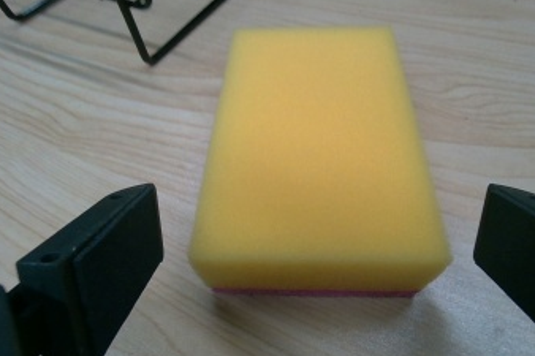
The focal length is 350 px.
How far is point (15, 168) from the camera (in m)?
0.150
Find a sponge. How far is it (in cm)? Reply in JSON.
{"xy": [318, 222], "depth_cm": 8.5}
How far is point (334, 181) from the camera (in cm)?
9.2
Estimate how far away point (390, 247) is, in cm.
8.1
